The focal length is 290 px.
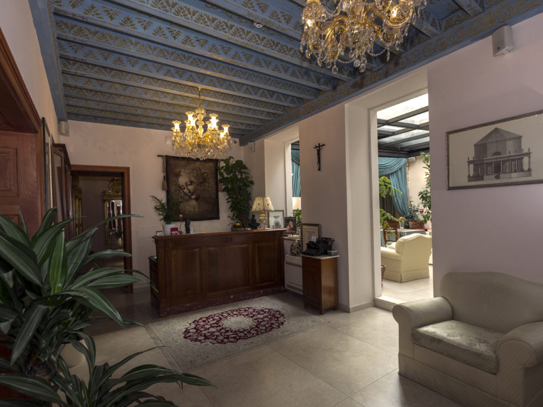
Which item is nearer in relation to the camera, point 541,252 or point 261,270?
point 541,252

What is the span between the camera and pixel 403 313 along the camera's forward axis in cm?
257

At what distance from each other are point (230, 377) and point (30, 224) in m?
2.05

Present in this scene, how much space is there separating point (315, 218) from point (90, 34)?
3.66 meters

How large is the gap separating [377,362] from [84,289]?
2.84m

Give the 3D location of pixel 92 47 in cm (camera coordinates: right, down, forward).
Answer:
(-204, -178, 329)

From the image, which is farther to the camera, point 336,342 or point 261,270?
point 261,270

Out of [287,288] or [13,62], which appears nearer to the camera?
[13,62]

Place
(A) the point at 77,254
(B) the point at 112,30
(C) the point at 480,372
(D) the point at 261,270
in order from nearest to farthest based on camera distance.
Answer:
(A) the point at 77,254 → (C) the point at 480,372 → (B) the point at 112,30 → (D) the point at 261,270

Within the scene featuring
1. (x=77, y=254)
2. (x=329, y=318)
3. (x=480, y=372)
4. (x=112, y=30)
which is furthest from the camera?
(x=329, y=318)

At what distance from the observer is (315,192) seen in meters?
4.67

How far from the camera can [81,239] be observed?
880 millimetres

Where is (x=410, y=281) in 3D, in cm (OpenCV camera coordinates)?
(261, 147, 553)

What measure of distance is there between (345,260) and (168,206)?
3.60 metres

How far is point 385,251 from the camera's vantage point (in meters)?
5.69

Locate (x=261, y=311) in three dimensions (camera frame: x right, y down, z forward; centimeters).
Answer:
(-15, 156, 422)

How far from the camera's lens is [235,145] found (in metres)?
6.75

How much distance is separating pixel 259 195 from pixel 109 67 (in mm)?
3649

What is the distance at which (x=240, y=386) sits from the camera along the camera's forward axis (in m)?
2.45

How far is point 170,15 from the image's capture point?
2.62 meters

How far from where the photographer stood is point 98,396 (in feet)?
3.15

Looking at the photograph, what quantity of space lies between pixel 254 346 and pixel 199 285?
1.60m

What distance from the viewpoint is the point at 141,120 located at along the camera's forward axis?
5407 millimetres
